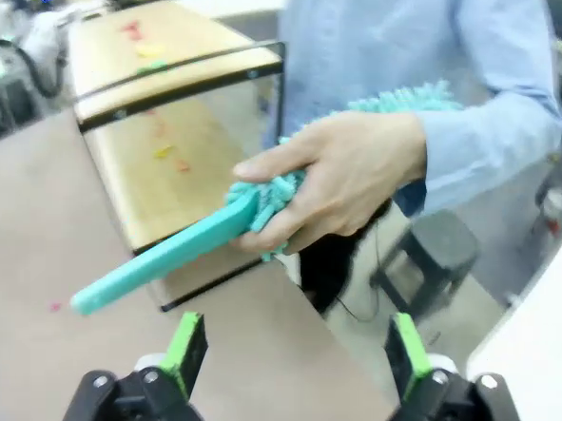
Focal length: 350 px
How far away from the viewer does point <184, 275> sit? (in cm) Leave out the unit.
56
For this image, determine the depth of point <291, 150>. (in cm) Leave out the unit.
24
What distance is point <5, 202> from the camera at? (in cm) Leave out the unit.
73
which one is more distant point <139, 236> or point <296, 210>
point <139, 236>
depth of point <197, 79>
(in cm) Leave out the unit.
31
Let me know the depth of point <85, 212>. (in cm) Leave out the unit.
68
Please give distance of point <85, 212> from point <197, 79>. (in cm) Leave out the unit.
52
